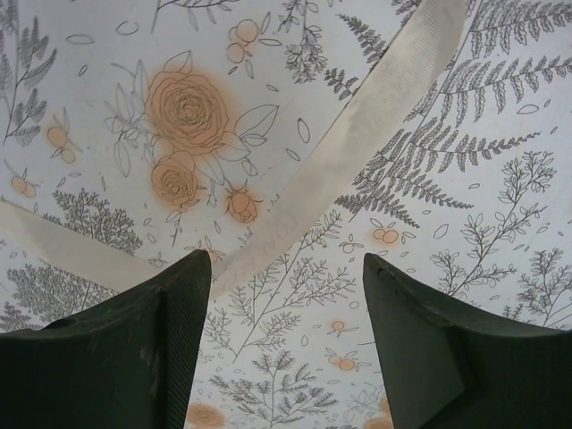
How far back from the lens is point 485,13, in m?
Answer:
I'd estimate 0.136 m.
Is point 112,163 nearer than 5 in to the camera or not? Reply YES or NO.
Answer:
NO
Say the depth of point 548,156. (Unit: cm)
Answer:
Close to 16.1 cm.
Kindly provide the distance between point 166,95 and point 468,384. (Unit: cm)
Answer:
Roughly 16.5 cm.
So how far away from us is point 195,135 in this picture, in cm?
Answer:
The camera is 17.8 cm from point 195,135.
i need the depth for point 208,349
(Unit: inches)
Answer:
It's roughly 10.6 in from the lens.
